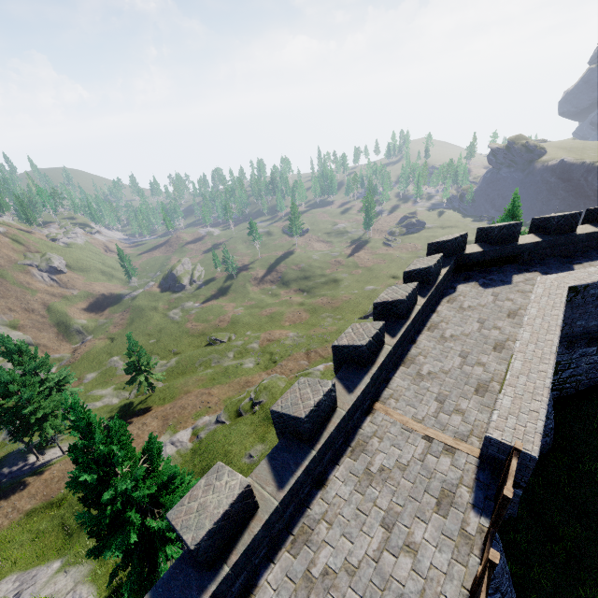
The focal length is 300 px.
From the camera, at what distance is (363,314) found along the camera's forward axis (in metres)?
58.5

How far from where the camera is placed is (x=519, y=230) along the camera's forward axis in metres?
14.7

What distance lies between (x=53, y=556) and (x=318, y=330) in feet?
131

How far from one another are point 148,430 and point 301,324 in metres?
31.8

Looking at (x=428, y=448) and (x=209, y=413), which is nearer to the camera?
(x=428, y=448)

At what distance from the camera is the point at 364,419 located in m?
8.88

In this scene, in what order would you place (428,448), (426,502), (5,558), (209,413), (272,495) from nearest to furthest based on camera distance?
1. (272,495)
2. (426,502)
3. (428,448)
4. (5,558)
5. (209,413)

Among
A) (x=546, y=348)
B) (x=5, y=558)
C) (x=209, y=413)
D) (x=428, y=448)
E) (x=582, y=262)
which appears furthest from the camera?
(x=209, y=413)

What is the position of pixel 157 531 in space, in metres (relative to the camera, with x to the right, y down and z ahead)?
(-5.93, 9.73, 12.52)

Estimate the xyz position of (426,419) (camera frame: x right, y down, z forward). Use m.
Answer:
(3.67, 3.45, 8.59)

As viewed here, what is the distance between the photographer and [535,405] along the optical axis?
7387mm

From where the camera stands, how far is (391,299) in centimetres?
1089

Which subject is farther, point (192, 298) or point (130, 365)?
point (192, 298)

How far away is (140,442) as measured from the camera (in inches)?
1308

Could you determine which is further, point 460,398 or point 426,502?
point 460,398

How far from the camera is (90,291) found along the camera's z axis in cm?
7975

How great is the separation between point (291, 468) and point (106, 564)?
71.6 ft

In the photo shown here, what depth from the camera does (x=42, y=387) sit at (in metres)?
33.3

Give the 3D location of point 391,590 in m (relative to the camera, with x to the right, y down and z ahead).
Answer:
(1.74, 5.53, 5.66)

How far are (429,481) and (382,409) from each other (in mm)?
2192

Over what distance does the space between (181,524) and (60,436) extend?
43.4 metres

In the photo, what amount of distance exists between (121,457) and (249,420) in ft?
60.8

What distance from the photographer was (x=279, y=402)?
784 centimetres
